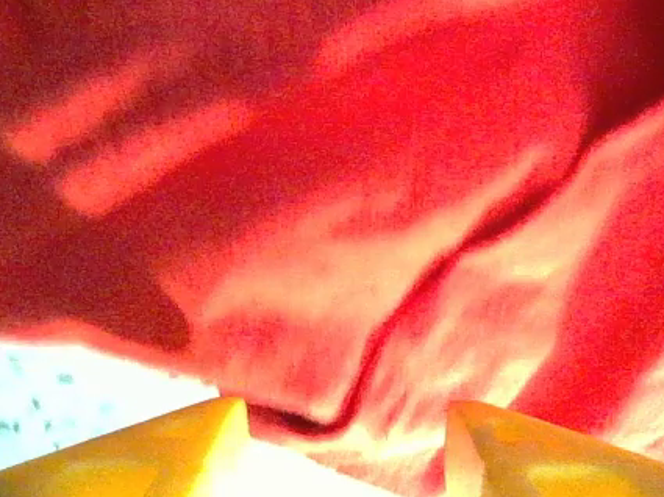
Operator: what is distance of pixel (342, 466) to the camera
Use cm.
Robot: Approximately 16.6cm
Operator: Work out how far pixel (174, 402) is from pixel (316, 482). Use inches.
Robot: Approximately 2.1in
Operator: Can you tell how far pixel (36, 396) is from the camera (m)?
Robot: Approximately 0.134m
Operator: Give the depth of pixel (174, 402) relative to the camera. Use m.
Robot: Approximately 0.144m
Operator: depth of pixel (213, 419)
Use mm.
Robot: Approximately 82mm
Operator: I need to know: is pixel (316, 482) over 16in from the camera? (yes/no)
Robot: No
